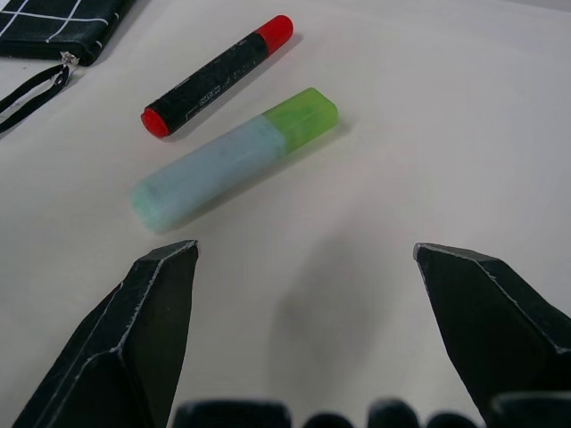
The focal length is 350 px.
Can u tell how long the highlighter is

approximately 0.119 m

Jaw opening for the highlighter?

approximately 0.028 m

